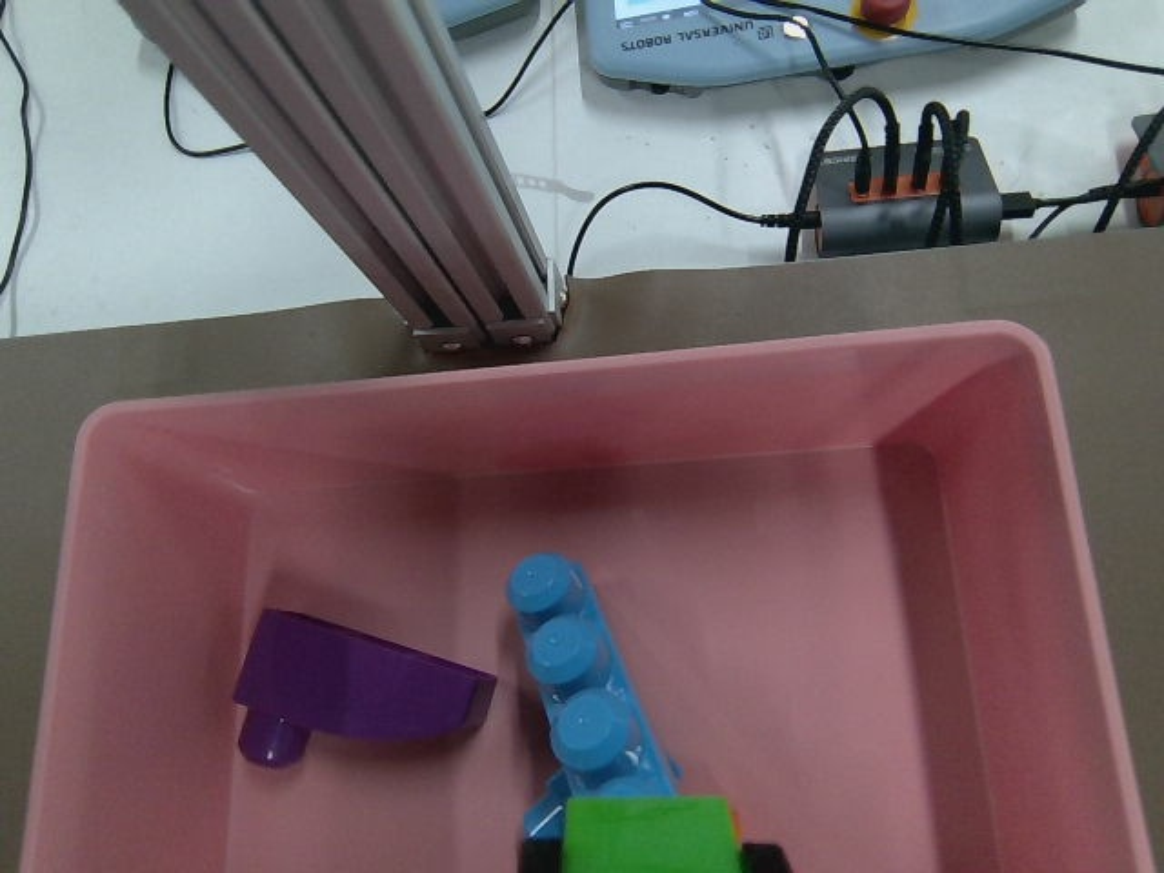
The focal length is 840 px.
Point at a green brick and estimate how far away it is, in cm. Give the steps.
Pixel: (615, 835)
Endpoints: (566, 834), (735, 834)
Apparent size = 735 − 566 = 169 px
Real size ≈ 3.4 cm
Depth = focal length × real size / apparent size = 840 × 3.4 / 169 = 16.9 cm
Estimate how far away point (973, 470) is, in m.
0.304
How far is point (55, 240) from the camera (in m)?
0.594
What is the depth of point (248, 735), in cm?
33.5
